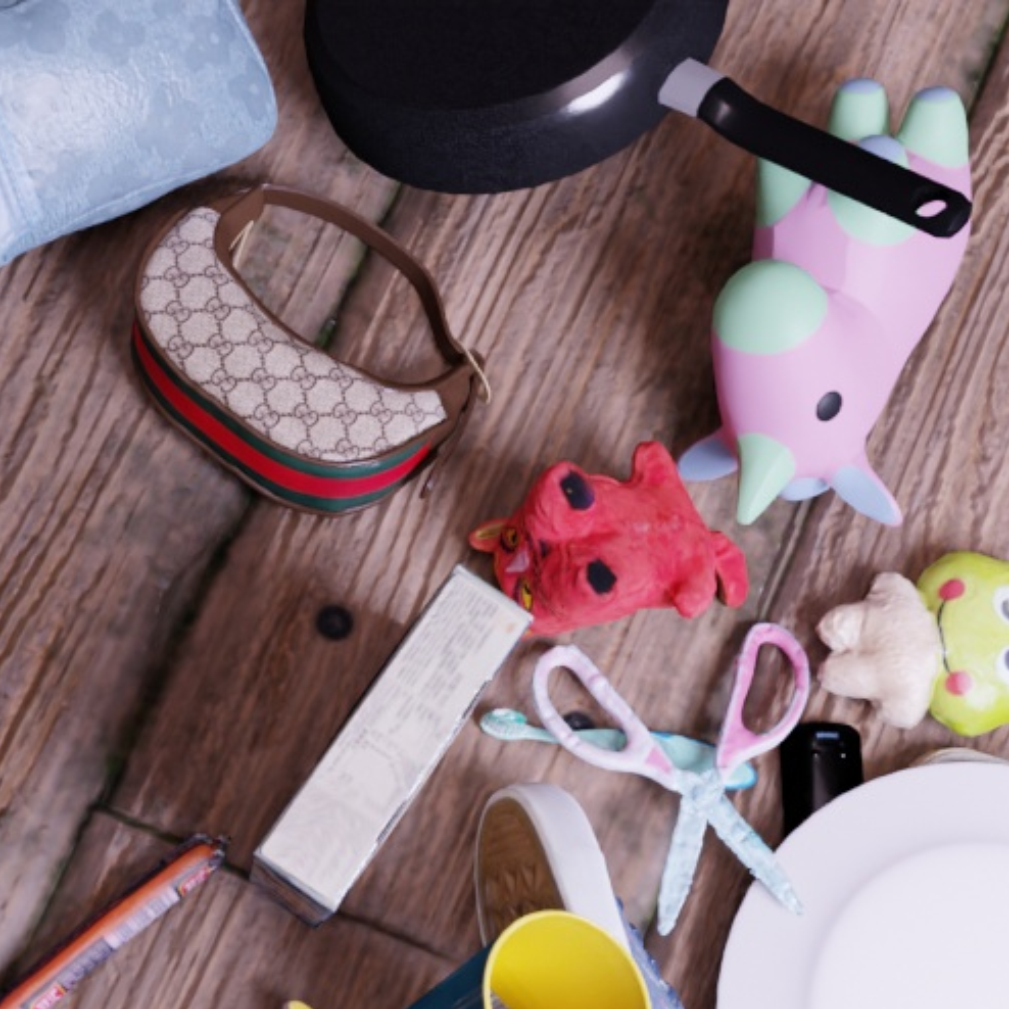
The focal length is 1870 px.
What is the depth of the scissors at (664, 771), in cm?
87.3
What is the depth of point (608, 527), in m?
0.84
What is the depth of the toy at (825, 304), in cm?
89.7
